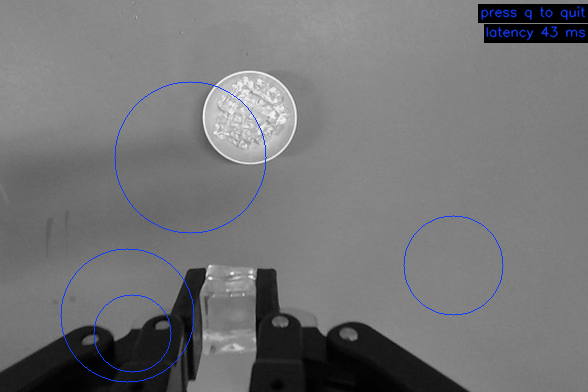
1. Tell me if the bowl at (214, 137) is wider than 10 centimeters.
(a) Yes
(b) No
a
